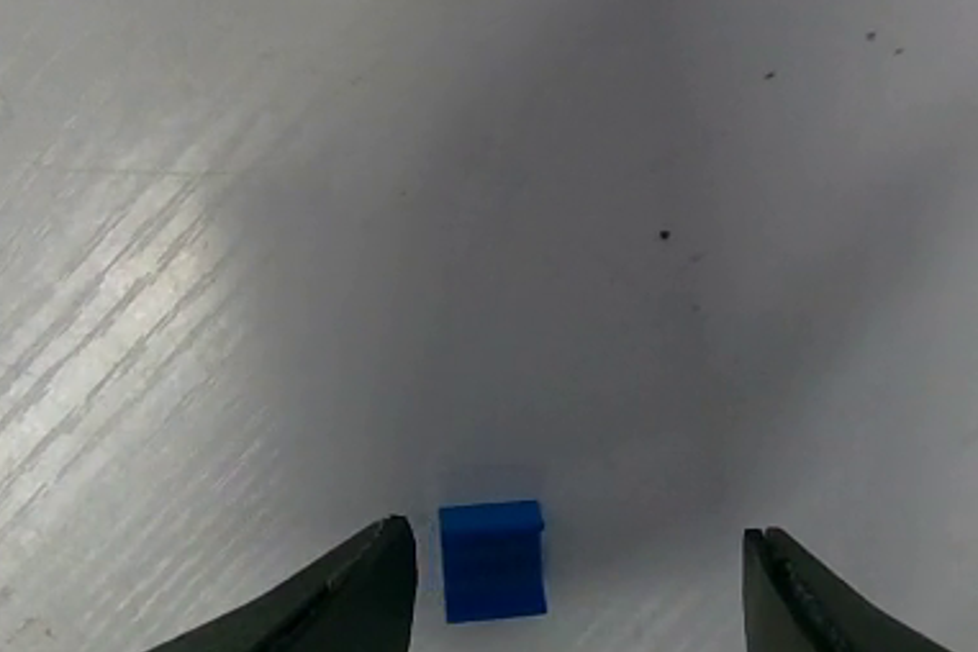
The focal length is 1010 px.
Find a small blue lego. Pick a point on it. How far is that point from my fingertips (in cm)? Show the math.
Where the fingertips would meet: pixel (575, 541), depth ≈ 14.9 cm
Small blue lego: pixel (491, 542), depth ≈ 15.5 cm
Ahead = object depth - fingertip depth = 15.5 - 14.9 = 0.6 cm
Right of the fingertips ≈ -1.3 cm
Down from the fingertips ≈ 0.1 cm
Straight-line distance = sqrt(ahead^2 + right^2 + down^2) = sqrt(0.6^2 + (-1.3)^2 + 0.1^2) = 1.4 cm
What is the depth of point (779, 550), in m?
0.129
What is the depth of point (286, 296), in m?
0.142
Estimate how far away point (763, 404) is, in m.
0.160
